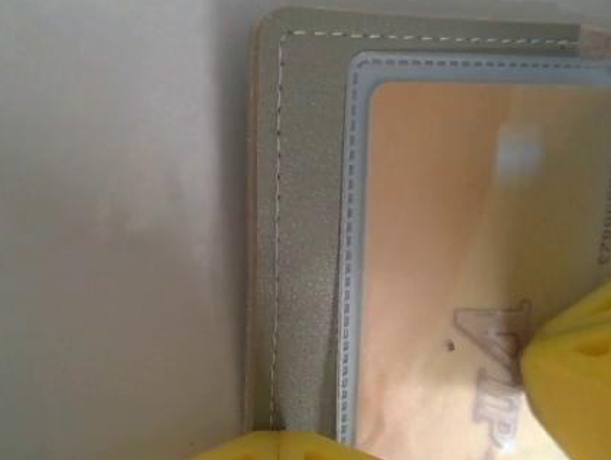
1. How far from the camera would you say the surface at x=311, y=142 is? Reply in plain English.
0.078 metres from the camera.
2. Please report the distance between the lens and the surface at x=311, y=67. Reply in plain English.
Depth: 0.076 metres.
3. In this picture, how far from the camera is the surface at x=202, y=39? Reply in plain English.
The depth is 0.075 metres.
